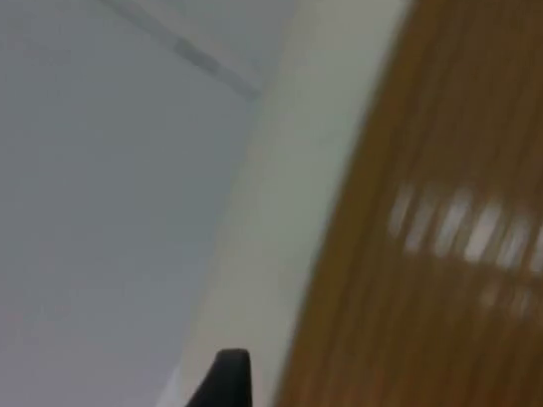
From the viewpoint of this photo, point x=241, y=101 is 538 mm away.
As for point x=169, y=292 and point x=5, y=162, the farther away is point x=169, y=292.
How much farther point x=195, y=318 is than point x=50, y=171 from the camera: 163 mm.
